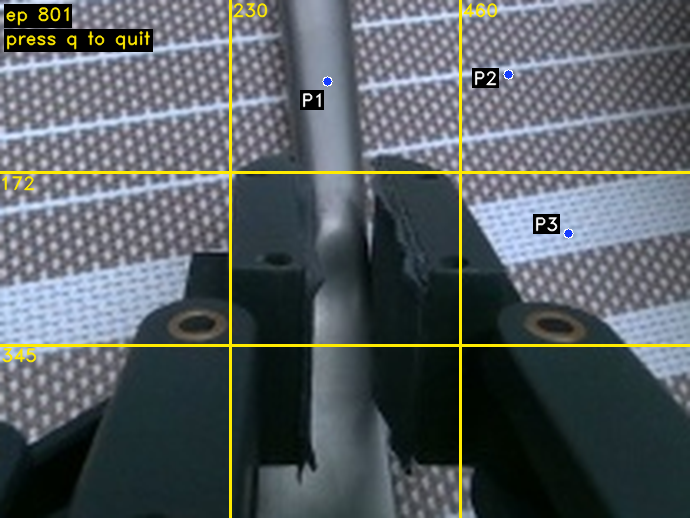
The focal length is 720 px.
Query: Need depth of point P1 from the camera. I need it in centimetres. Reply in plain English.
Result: The camera's distance to point P1 comes out to 10.9 centimeters.
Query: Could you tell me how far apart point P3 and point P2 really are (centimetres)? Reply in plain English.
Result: The real-world distance between point P3 and point P2 is approximately 3.1 centimeters.
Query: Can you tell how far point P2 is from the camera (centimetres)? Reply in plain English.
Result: Measured from the camera, point P2 is 13.2 centimeters away.
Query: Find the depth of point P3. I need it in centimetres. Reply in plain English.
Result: The camera's distance to point P3 comes out to 12.3 centimeters.
